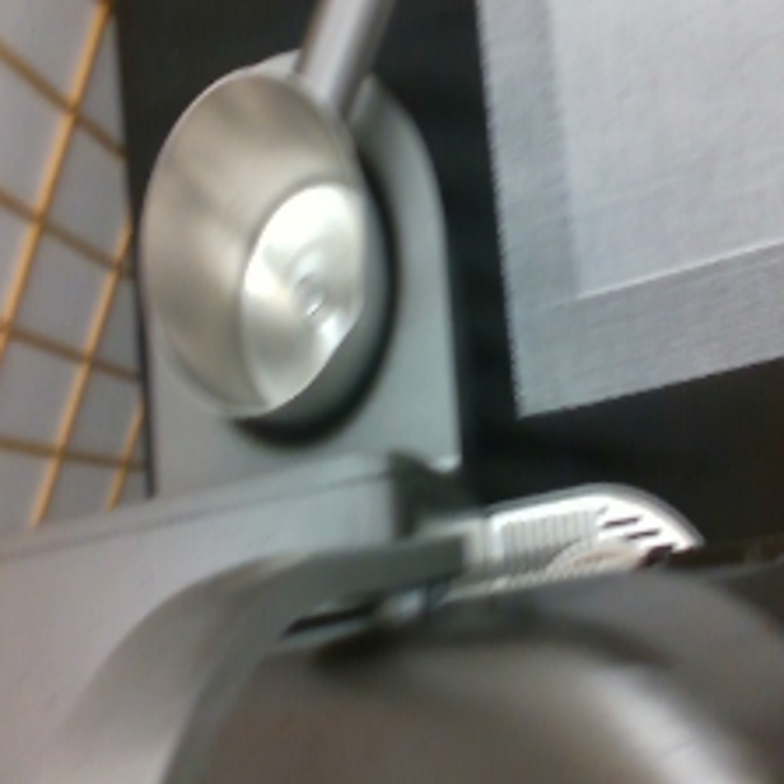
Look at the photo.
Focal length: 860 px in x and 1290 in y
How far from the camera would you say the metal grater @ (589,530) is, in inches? ~18.4 inches
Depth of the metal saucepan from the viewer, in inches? ~16.6 inches
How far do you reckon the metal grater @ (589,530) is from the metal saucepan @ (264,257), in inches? ~7.8 inches
